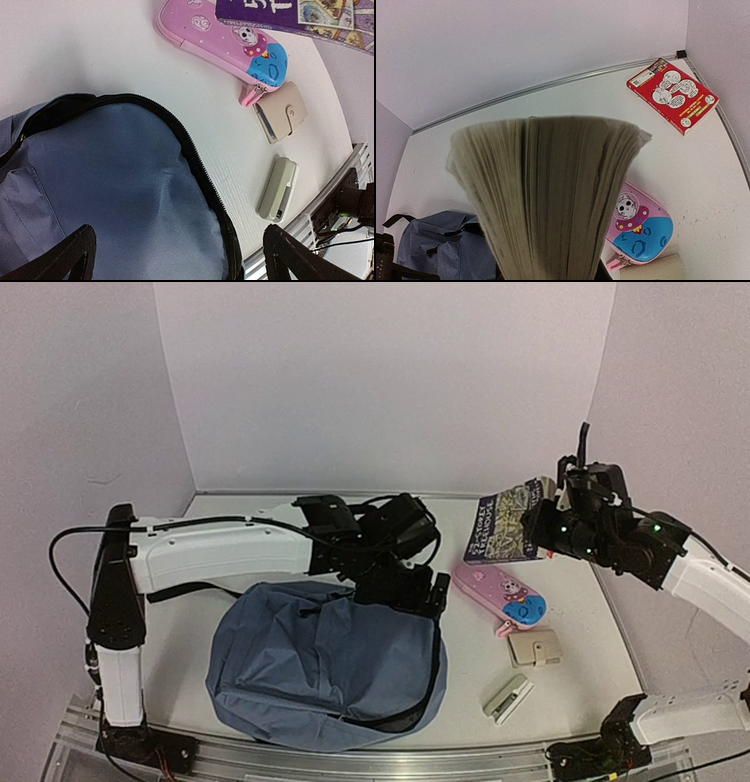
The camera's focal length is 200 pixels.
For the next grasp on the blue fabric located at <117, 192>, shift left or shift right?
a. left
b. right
a
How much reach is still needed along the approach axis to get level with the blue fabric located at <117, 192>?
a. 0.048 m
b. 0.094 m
a
